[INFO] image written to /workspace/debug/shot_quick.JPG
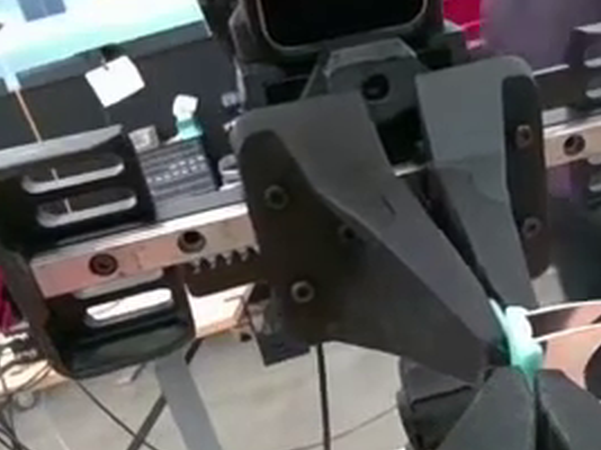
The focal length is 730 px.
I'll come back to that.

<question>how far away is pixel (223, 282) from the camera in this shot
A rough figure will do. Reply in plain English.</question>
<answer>Around 190 mm.</answer>
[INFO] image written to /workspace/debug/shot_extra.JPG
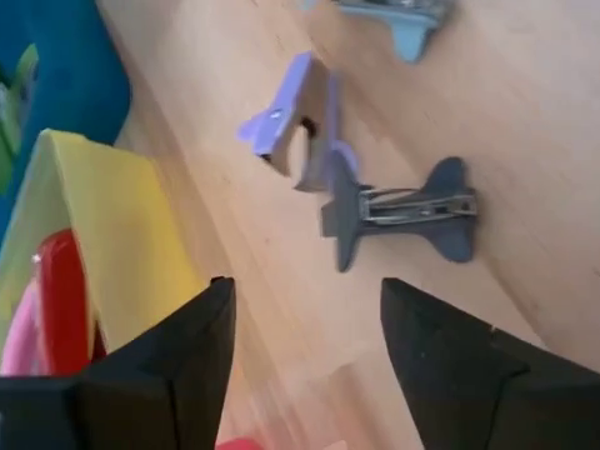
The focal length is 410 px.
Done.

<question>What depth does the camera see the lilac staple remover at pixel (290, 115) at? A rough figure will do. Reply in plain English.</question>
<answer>152 mm, roughly.</answer>
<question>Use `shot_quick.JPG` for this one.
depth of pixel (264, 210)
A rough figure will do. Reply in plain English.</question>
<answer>Roughly 166 mm.</answer>
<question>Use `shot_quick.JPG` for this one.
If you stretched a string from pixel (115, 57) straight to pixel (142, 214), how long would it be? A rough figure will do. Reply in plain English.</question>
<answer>The distance is about 4253 mm.</answer>
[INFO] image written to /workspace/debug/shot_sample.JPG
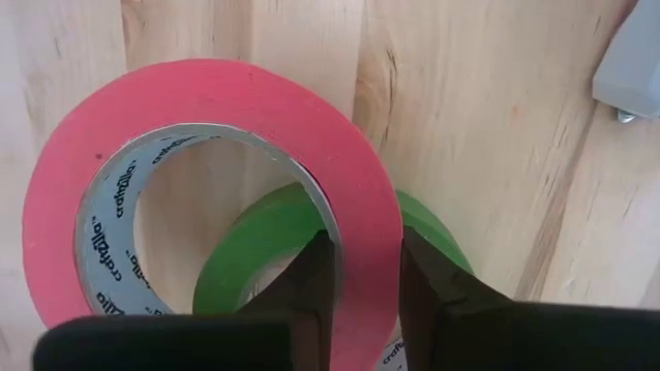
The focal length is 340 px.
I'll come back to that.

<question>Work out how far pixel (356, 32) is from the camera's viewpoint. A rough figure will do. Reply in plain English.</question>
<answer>The depth is 124 mm.</answer>
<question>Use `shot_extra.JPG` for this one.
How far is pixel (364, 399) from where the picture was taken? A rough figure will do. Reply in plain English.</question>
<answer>168 mm.</answer>
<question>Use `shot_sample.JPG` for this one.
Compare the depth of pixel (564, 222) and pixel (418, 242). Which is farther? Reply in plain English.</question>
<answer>I'd go with pixel (564, 222).</answer>
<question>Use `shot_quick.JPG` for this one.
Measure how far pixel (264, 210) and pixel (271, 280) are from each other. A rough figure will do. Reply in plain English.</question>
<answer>Just about 17 mm.</answer>
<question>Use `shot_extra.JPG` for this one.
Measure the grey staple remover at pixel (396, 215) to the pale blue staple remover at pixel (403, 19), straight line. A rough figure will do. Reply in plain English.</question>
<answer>Around 73 mm.</answer>
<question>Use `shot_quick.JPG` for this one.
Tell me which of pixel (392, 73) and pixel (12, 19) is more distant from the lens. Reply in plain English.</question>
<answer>Probably pixel (12, 19).</answer>
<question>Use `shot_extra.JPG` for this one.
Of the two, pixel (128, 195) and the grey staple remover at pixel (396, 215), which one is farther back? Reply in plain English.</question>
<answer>Pixel (128, 195) is farther.</answer>
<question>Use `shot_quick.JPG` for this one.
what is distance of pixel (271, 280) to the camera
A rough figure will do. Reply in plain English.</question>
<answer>About 172 mm from the camera.</answer>
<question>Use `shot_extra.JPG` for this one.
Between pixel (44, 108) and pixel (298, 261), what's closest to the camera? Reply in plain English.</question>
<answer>Looks like pixel (298, 261).</answer>
